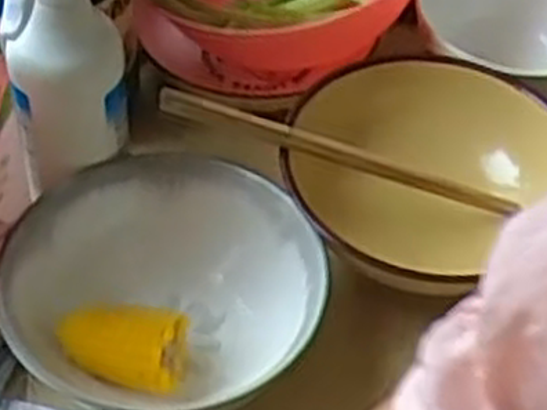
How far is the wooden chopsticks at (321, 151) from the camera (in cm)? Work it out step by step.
Edges: (158, 95), (520, 208)
Physical size ≈ 22.5 cm
Size in pixels = sqrt((520 - 158)^2 + (208 - 95)^2) = 379 px
Focal length ≈ 1070 px
Distance from the camera = focal length * physical size / size in pixels = 1070 * 22.5 / 379 = 63.5 cm
